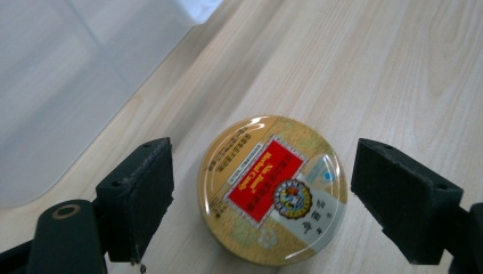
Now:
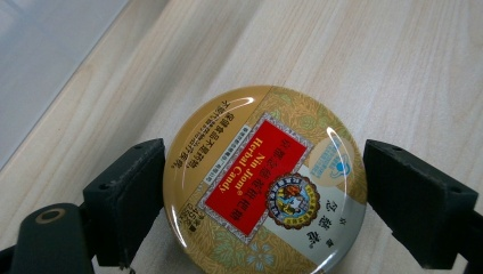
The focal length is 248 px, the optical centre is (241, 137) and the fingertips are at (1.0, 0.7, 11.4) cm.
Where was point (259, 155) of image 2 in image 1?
[268, 165]
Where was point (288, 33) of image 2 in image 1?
[291, 79]
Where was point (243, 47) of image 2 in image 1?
[256, 87]
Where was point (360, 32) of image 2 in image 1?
[346, 80]
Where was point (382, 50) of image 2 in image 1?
[363, 94]
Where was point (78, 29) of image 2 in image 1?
[133, 68]
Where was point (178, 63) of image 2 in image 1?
[206, 97]
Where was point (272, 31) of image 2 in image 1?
[279, 77]
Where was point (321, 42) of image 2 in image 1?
[316, 87]
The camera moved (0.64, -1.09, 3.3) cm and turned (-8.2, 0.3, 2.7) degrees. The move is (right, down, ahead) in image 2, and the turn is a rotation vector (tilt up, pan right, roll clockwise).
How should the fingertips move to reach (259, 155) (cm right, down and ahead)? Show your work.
In image 1: (268, 165)
Lens distortion: small
With the camera's turn undone = (268, 165) rotated by (8.2, -0.3, -2.7) degrees = (267, 128)
Disparity in y = 128 - 155 = -27 px
Pixels from centre = 128 - 137 = -9 px
Depth = (focal length * move down - pixels from centre * move ahead) / disparity = (248 * (-1.09) - (-9) * 3.3) / (-27) = (-270.32 - (-29.7)) / (-27) = -240.62 / (-27) = 8.9 cm
Right of the camera = (x - centre x) * depth / focal length = (259 - 241) * 8.9 / 248 = 0.6 cm
Down from the camera = (y - centre y) * depth / focal length = (155 - 137) * 8.9 / 248 = 0.6 cm
From the fingertips = (right, down, depth) - fingertips = (0.6, 0.6, 8.9) - (1.0, 0.7, 11.4) = (-0.4, -0.1, -2.5) cm
Between the fingers? yes
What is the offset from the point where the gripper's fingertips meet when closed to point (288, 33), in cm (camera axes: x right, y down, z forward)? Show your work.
In image 1: (291, 79)
Lens distortion: small
With the camera's turn undone = (291, 79) rotated by (8.2, -0.3, -2.7) degrees = (288, 38)
Disparity in y = 38 - 33 = 5 px, too small to triangulate
Depth ~ 12.6 cm
Right of the camera = (x - centre x) * depth / focal length = (288 - 241) * 12.6 / 248 = 2.4 cm
Down from the camera = (y - centre y) * depth / focal length = (33 - 137) * 12.6 / 248 = -5.3 cm
From the fingertips = (right, down, depth) - fingertips = (2.4, -5.3, 12.6) - (1.0, 0.7, 11.4) = (1.4, -6.0, 1.2) cm
Between the fingers? no
